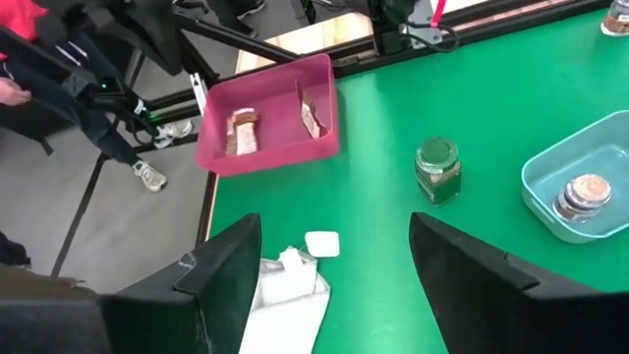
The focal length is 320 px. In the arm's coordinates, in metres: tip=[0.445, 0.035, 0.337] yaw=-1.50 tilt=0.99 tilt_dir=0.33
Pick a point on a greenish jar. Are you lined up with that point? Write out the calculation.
Greenish jar: pixel (437, 163)
Where the gripper would land if lowered straight down: (427, 336)
Error right in the picture: about 0.050 m
Error up in the picture: about 0.160 m
Picture right, in the arm's axes = (cos(yaw), sin(yaw)) = (cos(-1.50), sin(-1.50)) = (0.071, -0.997)
Picture up, in the arm's axes = (-sin(yaw), cos(yaw)) = (0.997, 0.071)
Move = error right * picture right + error up * picture up = 0.050 * (0.071, -0.997) + 0.160 * (0.997, 0.071) = (0.163, -0.038) m
Target = tip + move = (0.445, 0.035) + (0.163, -0.038) = (0.608, -0.003) m
Length of the move = sqrt(0.163^2 + (-0.038)^2) = 0.167 m
Lined up (within 0.02 m)? 0.167 >= 0.02, so no
